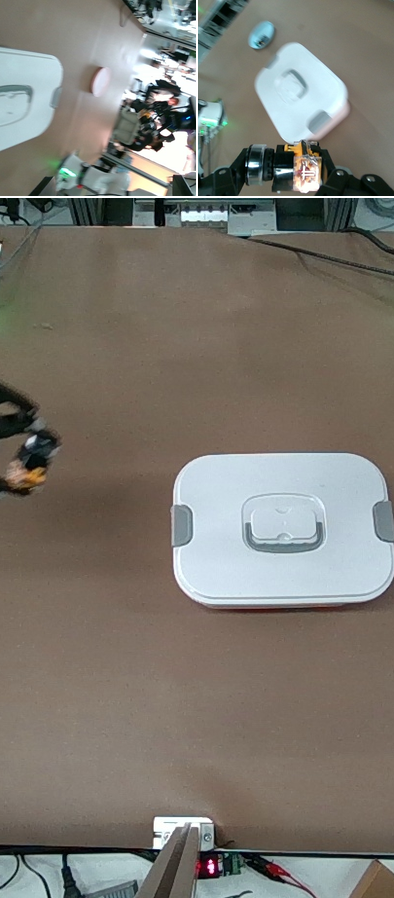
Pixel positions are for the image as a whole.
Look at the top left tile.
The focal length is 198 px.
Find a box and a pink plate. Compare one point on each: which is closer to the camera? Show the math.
Box: at (9, 102), depth ≈ 42.7 cm
Pink plate: at (99, 80), depth ≈ 115.4 cm
Comparison: 42.7 < 115.4
Closer: box
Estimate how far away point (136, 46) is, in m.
1.57
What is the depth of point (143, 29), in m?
1.57
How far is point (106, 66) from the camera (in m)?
1.20
